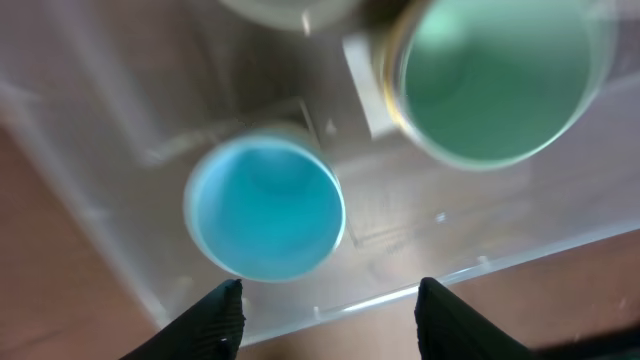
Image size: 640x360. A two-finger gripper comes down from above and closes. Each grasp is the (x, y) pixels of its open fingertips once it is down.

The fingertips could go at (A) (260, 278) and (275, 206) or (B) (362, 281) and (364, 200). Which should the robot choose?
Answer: A

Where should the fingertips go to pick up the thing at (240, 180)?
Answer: [[206, 142], [351, 159]]

